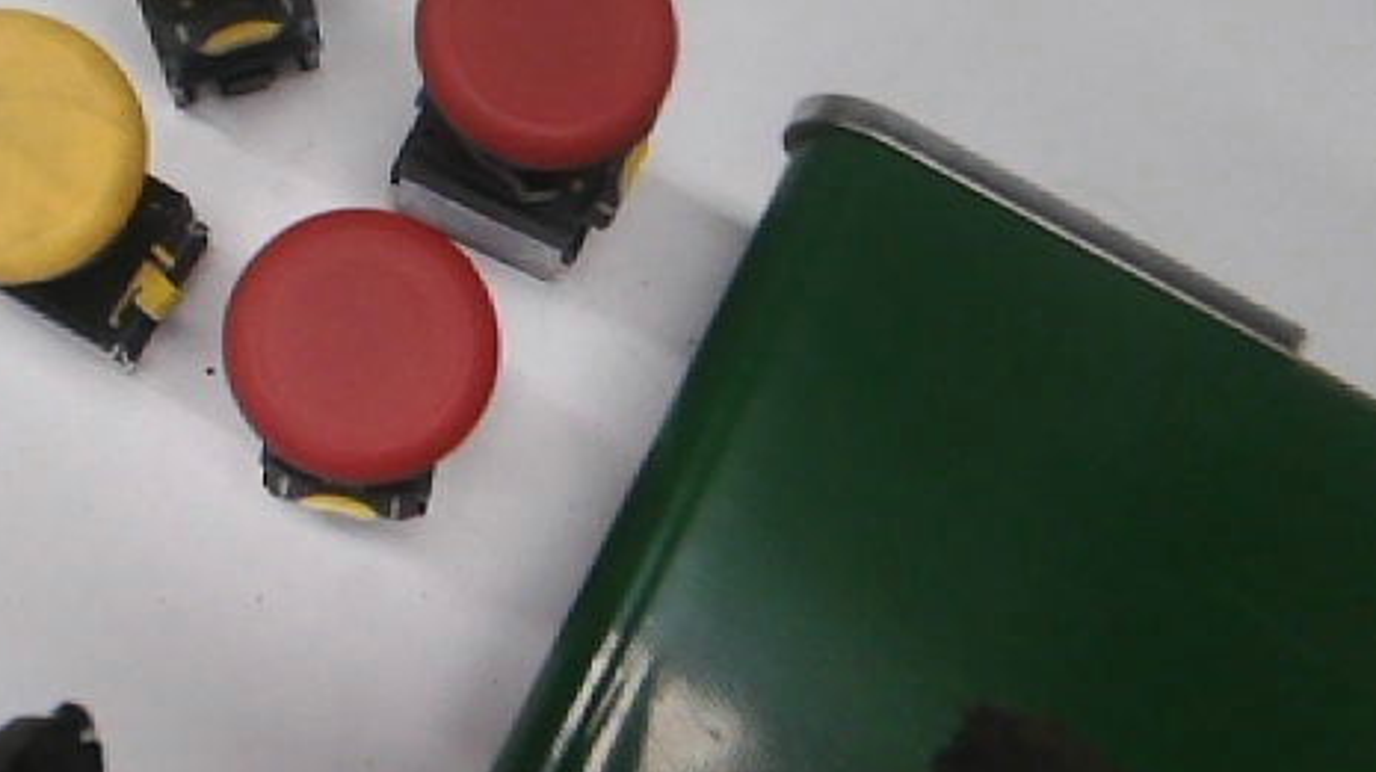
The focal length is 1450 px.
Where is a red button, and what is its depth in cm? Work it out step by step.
Position in the image: (543, 16)
Opposite edges: (418, 36), (676, 36)
Apparent size = 676 − 418 = 258 px
Actual size ≈ 3.7 cm
Depth = focal length × actual size ÷ apparent size = 1450 × 3.7 ÷ 258 = 20.8 cm
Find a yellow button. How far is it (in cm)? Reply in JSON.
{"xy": [4, 125], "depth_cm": 19.7}
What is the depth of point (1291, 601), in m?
0.215
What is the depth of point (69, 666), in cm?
26.1
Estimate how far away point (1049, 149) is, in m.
0.294
